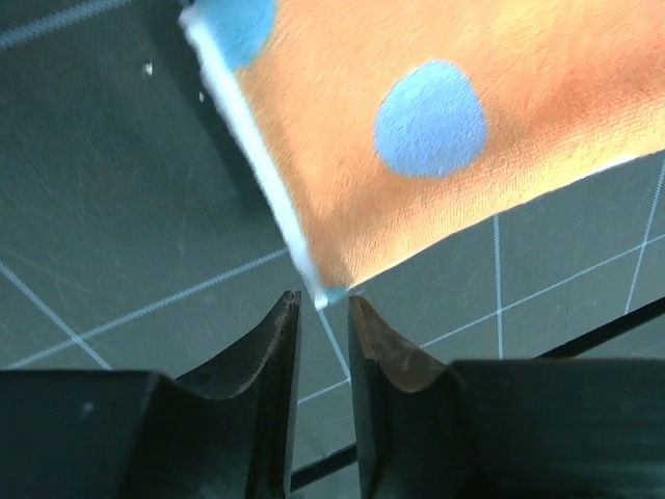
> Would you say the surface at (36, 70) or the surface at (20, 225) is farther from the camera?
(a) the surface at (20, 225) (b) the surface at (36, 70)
(a)
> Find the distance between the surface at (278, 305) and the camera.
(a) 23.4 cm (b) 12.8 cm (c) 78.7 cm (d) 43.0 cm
(b)
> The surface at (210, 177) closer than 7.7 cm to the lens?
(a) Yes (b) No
(b)
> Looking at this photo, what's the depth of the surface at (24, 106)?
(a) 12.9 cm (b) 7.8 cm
(a)
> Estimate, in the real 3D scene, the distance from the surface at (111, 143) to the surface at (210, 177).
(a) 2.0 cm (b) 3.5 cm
(b)
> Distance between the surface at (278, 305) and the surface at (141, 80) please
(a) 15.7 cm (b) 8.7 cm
(b)
